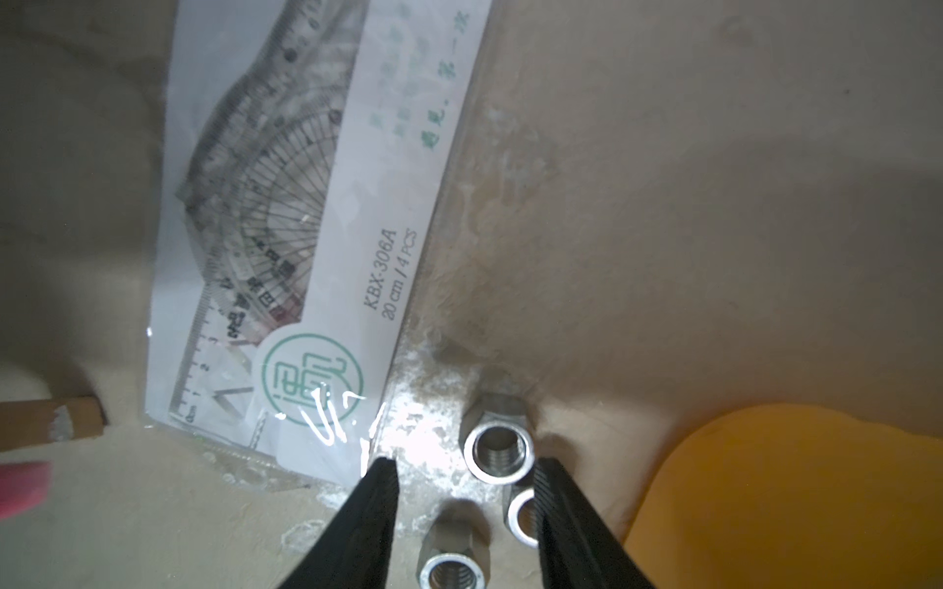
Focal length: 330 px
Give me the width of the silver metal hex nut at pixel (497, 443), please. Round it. I'd say 0.02 m.
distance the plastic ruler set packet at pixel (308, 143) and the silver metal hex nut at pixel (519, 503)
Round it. The distance is about 0.12 m.
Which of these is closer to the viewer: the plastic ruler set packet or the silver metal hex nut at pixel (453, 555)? The plastic ruler set packet, by the look of it.
